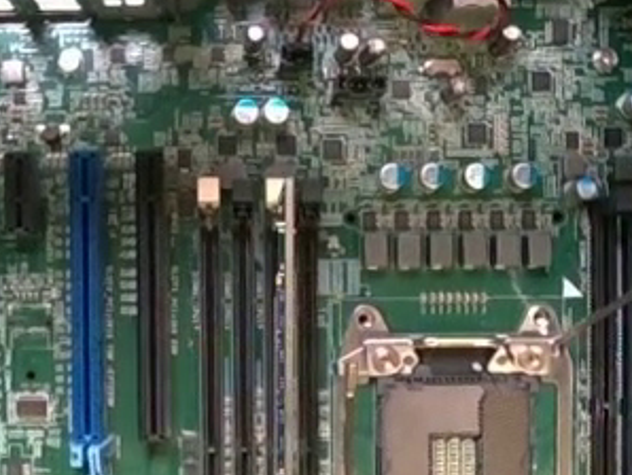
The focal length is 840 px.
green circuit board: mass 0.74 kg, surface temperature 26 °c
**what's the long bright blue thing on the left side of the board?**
an expansion card slot

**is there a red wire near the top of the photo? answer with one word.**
yes

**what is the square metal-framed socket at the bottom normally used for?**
it's used to hold a cpu and connect it to the motherboard.

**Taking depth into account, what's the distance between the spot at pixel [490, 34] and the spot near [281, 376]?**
127 mm

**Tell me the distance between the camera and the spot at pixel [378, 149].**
273 mm

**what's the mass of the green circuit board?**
the green circuit board has a mass of 0.74 kg.

